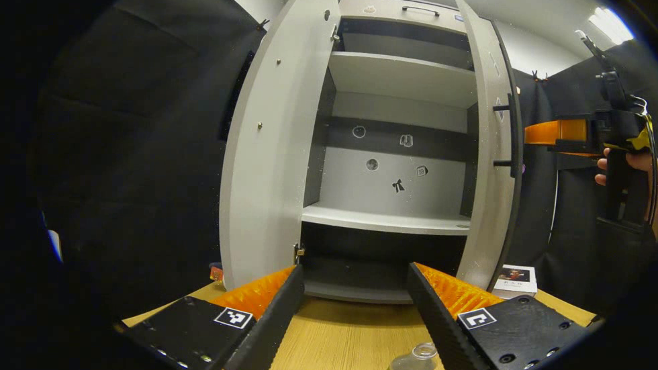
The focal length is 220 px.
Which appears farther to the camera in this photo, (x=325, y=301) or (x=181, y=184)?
(x=181, y=184)

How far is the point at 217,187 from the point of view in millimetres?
957

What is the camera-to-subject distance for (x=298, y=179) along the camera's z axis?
37.0 cm

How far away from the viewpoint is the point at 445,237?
0.611 meters

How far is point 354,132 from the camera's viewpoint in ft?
2.140

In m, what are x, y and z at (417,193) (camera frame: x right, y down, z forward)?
(0.281, 0.032, 0.639)

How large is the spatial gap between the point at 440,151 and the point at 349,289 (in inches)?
21.16

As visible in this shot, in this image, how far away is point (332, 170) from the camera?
26.40 inches

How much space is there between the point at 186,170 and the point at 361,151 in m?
0.712

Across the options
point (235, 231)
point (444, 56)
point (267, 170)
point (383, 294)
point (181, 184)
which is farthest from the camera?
point (181, 184)

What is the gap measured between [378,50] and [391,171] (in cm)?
47.0

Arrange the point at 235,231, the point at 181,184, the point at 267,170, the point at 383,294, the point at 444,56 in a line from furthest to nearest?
the point at 181,184, the point at 444,56, the point at 383,294, the point at 267,170, the point at 235,231

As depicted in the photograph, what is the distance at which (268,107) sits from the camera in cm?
22.5

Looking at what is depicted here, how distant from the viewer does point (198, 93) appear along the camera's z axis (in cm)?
73.0

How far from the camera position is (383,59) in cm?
42.6

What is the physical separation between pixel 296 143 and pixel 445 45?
57.6 cm

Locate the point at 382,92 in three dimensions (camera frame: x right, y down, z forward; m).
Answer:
(0.165, -0.338, 0.614)

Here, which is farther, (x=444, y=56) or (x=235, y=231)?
(x=444, y=56)

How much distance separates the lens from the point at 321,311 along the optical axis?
20.55 inches

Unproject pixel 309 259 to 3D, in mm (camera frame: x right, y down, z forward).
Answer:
(-63, 254, 611)

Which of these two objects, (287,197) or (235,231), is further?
(287,197)

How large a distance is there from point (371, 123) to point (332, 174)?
0.221 m

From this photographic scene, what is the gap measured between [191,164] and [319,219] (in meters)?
0.696
